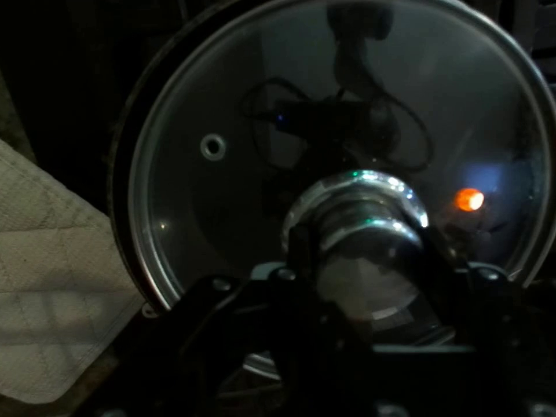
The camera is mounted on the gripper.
Between the black pan at (x=121, y=191) and the lid at (x=234, y=202), how far is it? 0.05 metres
Which of the lid at (x=234, y=202) and point (x=321, y=268) is the camera farther from? the lid at (x=234, y=202)
Find the distance between the black pan at (x=121, y=191) and the camera. 0.18 metres
In this picture, how far from the camera is point (x=150, y=23)? 0.22 metres
How far into the scene is point (x=384, y=173), counting from the camera? 0.19 metres
Which has the lower depth value, point (x=125, y=303) or point (x=310, y=73)? point (x=310, y=73)
